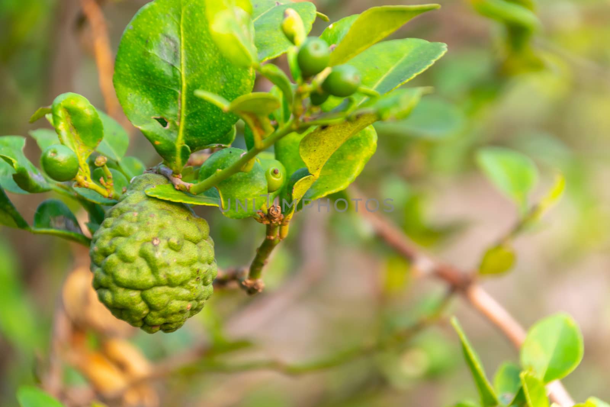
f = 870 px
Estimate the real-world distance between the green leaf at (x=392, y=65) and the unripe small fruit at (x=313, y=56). Approximately 5 centimeters.
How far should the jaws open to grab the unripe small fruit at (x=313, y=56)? Approximately 1 centimeter.
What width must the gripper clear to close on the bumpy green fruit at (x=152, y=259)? Approximately 5 centimeters.
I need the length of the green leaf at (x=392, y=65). Approximately 5 centimeters.
